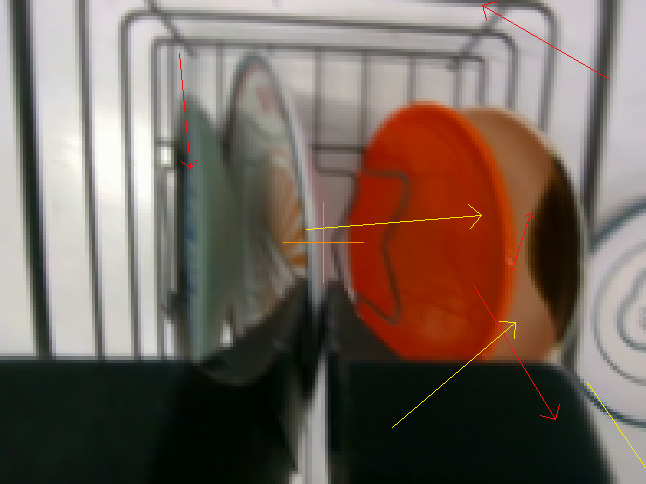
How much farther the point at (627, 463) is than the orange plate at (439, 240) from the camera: 0.137 metres.
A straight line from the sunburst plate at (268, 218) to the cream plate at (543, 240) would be 0.119 metres long.
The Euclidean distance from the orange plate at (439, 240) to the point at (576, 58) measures 0.193 metres.
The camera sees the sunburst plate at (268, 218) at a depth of 0.195 metres.
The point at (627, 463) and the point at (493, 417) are 0.420 metres apart.
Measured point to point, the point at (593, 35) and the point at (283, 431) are 0.330 metres apart.
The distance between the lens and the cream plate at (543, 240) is 0.154 metres.
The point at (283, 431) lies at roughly 0.069 metres from the camera.
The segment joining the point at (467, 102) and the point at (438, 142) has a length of 0.109 metres.
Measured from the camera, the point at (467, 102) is 0.277 metres away.
